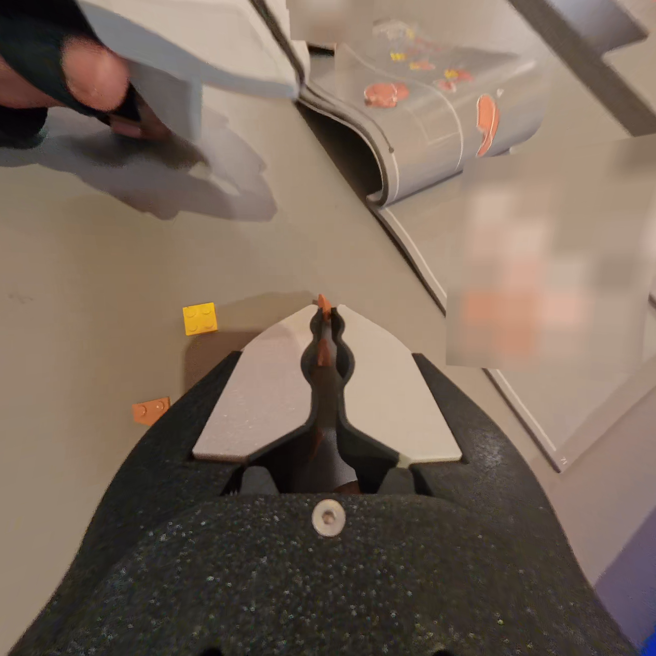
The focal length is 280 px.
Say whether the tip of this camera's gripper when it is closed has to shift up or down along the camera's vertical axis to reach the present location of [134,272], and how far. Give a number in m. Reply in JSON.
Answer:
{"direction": "up", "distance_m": 0.021}

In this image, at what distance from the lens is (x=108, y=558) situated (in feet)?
0.155

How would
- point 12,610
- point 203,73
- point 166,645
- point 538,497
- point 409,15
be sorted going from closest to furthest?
point 166,645 < point 538,497 < point 203,73 < point 12,610 < point 409,15

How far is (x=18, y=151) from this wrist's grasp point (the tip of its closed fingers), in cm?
21.0

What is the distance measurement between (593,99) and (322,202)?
0.273m

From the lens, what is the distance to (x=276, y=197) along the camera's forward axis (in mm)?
179

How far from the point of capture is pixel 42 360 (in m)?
0.137

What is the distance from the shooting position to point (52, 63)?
0.084 meters

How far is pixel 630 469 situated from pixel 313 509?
21.0cm

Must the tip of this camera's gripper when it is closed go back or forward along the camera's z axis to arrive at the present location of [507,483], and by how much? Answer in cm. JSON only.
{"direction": "back", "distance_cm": 8.5}

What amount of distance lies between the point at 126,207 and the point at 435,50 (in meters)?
0.251

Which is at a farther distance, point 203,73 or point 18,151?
point 18,151

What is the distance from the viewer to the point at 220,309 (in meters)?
0.155

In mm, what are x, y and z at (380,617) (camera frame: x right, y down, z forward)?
(7, 41, 39)

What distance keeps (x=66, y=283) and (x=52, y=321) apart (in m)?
0.021

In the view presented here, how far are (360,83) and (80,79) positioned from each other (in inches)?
6.59

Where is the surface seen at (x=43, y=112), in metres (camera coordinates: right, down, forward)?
(-0.155, -0.117, 0.150)

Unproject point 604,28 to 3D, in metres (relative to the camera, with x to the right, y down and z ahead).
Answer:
(0.275, -0.298, 0.274)

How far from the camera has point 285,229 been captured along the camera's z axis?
0.173 m

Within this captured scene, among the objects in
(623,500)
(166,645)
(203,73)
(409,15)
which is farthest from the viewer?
(409,15)

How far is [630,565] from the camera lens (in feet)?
0.468

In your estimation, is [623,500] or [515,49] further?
[515,49]

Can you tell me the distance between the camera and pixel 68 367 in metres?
0.137

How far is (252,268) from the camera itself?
0.163 m

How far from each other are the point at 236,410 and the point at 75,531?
0.385 ft

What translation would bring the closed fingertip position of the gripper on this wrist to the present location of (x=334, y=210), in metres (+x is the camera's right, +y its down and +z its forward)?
(0.004, -0.068, 0.037)

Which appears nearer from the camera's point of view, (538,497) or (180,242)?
(538,497)
